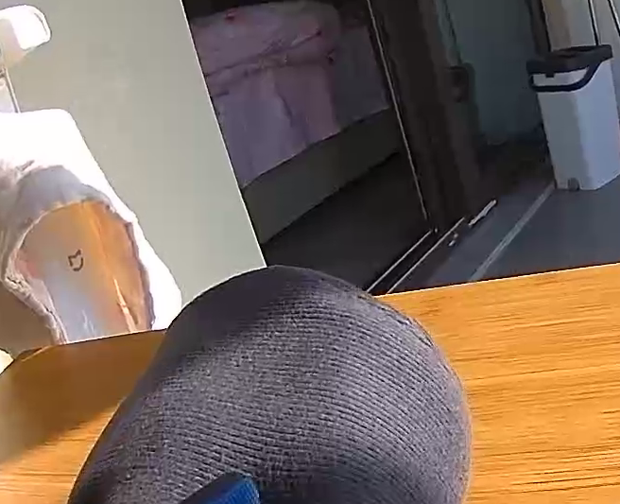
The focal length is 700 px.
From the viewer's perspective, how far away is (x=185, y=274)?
0.953 meters

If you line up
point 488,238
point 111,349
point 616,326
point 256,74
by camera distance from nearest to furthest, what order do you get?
point 616,326
point 111,349
point 488,238
point 256,74

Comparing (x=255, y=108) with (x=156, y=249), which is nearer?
(x=156, y=249)

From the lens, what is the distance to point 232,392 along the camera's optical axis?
0.158 meters

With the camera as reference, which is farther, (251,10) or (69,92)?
(251,10)

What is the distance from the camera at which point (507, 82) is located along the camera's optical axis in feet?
7.424

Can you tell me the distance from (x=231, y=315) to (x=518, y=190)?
192.1 centimetres

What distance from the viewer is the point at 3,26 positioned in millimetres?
632

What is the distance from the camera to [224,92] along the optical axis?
6.217ft

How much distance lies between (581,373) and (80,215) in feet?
1.330

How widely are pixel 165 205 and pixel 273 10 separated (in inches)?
49.25

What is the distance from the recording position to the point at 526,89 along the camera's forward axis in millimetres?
2265

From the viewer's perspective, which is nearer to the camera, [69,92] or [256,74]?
[69,92]

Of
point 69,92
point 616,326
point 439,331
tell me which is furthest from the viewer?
point 69,92

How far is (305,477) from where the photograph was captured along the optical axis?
0.466ft

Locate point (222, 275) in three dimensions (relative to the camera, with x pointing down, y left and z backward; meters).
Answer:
(0.032, 0.126, -1.008)

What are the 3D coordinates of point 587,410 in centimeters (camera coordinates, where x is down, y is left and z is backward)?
(5.6, -9.7, -23.0)

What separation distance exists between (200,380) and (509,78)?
7.521 feet

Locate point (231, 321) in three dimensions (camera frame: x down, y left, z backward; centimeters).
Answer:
(1.7, 2.1, -18.3)

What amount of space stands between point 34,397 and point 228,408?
1.043 ft

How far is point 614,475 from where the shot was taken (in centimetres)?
19.6

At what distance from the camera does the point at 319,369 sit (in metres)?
0.165

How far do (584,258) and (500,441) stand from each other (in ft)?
4.705
